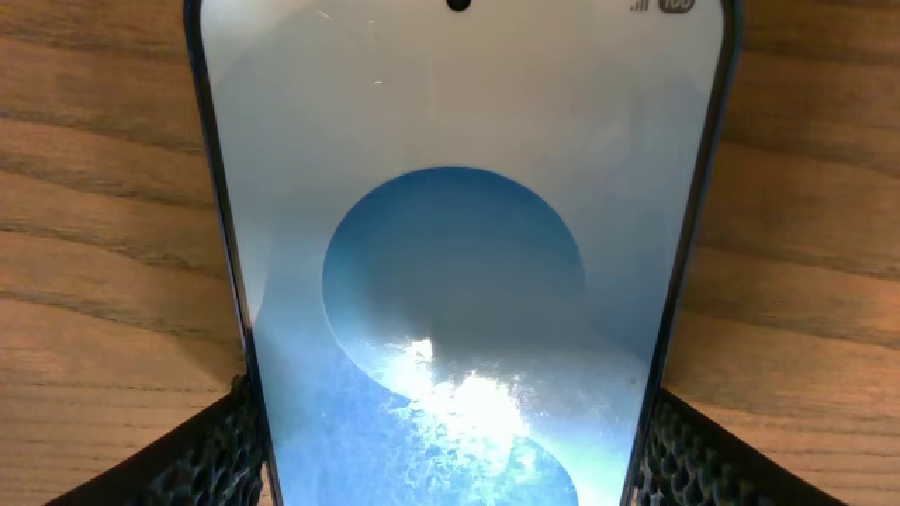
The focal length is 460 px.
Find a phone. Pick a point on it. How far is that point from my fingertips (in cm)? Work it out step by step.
Where the fingertips would meet: at (448, 415), depth ≈ 9.5 cm
Phone: at (460, 142), depth ≈ 6.6 cm
Forward = object depth - fingertip depth = 6.6 - 9.5 = -2.9 cm
Right of the fingertips ≈ 0.2 cm
Down from the fingertips ≈ -5.0 cm
Straight-line distance = sqrt(forward^2 + right^2 + down^2) = sqrt((-2.9)^2 + 0.2^2 + (-5.0)^2) = 5.8 cm
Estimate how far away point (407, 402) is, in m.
0.084
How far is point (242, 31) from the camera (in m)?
0.061
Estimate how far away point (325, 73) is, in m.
0.063
